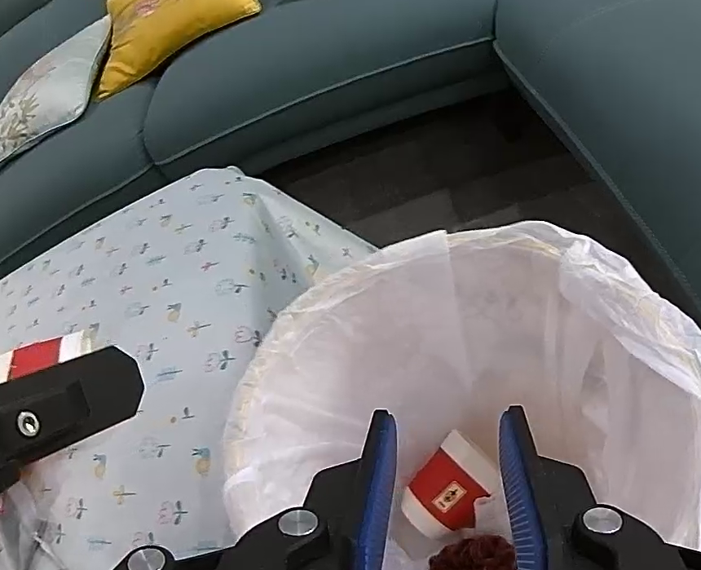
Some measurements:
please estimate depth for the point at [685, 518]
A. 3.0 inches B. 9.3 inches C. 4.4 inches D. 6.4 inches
D
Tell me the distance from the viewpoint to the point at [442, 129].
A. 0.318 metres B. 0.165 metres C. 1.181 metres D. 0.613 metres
C
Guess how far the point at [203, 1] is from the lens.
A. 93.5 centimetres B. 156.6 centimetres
A
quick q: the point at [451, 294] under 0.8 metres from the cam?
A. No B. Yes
B
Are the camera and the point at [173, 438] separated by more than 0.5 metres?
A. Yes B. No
B
